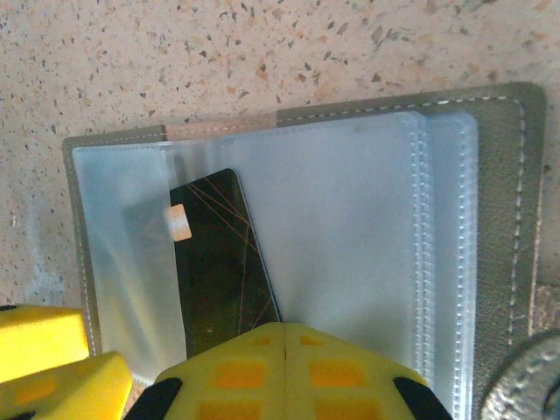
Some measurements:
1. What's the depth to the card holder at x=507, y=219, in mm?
73 mm.
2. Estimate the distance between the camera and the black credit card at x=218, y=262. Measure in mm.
106 mm.
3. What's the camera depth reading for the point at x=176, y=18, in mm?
110 mm.
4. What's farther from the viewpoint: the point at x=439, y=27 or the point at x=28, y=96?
The point at x=28, y=96.
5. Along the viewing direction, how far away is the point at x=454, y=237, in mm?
77 mm.
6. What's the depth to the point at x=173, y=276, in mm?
120 mm.
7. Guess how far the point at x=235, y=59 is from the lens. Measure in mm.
101 mm.
